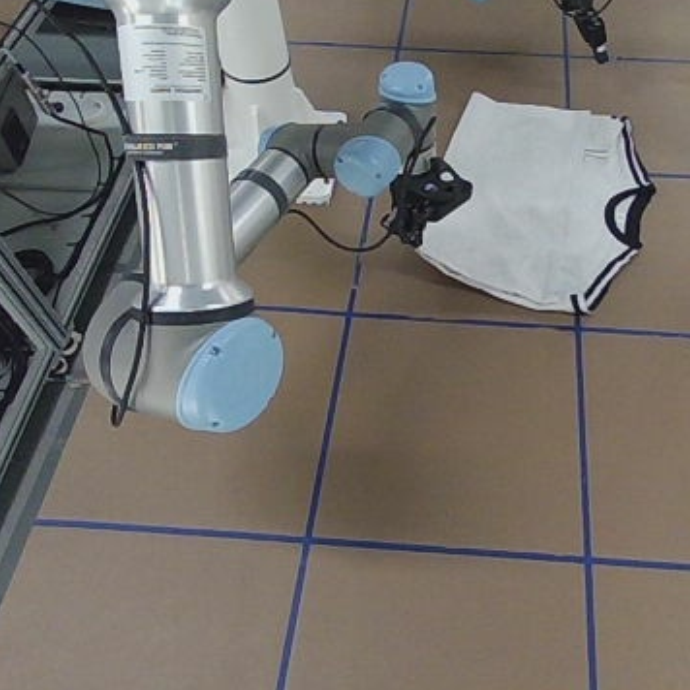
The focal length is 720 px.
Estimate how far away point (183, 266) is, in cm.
66.4
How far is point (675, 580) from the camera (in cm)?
99.1
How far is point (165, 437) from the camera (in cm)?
111.8
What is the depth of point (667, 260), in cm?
133.1
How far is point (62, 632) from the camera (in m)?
0.952
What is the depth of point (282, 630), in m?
0.954
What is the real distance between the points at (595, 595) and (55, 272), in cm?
197.0
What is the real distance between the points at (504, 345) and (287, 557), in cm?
48.5
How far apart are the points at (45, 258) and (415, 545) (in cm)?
182.6
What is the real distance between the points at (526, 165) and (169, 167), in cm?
94.2
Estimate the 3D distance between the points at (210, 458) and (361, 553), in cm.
28.3
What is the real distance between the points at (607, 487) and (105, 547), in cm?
73.1
